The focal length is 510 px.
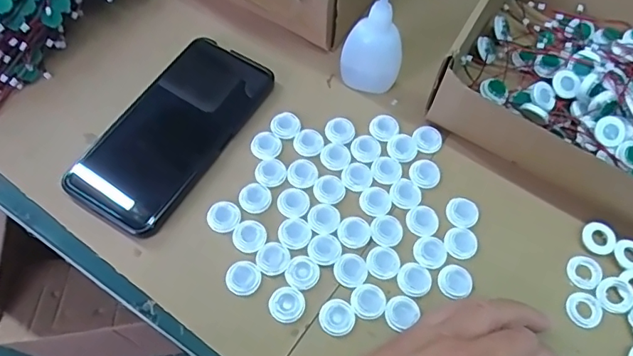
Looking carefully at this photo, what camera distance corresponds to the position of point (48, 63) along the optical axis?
0.407 meters

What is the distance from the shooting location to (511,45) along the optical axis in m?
0.430

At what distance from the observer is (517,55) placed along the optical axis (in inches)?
16.82

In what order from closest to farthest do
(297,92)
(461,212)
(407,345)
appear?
1. (407,345)
2. (461,212)
3. (297,92)

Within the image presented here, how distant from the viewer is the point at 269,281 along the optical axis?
1.111 feet

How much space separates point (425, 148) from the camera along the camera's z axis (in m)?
0.389

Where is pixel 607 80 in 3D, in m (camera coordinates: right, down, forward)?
(0.221, -0.074, 0.386)

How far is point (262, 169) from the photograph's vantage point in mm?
372

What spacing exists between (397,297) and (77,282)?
668 millimetres

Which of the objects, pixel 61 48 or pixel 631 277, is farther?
pixel 61 48

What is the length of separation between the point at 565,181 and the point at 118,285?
32.8 cm

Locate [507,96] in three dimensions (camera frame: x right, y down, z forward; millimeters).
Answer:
(151, -64, 401)

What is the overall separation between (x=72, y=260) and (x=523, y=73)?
0.375 m

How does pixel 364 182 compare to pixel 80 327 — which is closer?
pixel 364 182

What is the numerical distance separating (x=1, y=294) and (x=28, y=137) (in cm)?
50.2

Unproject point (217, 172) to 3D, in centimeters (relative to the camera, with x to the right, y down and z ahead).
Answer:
(-7.2, -0.4, 37.3)

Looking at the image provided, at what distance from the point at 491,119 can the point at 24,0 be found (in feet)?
1.147

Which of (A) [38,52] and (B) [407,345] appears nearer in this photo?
(B) [407,345]

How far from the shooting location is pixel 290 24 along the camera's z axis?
41.1 centimetres

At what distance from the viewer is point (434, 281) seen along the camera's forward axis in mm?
342

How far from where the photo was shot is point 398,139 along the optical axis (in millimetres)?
391

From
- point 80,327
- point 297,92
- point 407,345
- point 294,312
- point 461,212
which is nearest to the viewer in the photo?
point 407,345

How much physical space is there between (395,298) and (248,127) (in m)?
0.168
